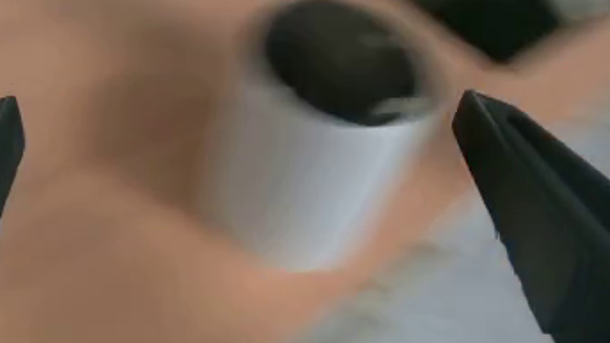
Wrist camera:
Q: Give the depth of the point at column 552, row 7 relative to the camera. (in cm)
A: 99.5 centimeters
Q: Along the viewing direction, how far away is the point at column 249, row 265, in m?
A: 0.546 meters
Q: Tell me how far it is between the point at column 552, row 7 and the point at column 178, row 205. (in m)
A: 0.737 meters
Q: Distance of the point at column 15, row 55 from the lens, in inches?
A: 24.1 inches
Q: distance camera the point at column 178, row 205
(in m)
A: 0.560 meters
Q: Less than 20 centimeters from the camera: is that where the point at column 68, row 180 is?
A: no
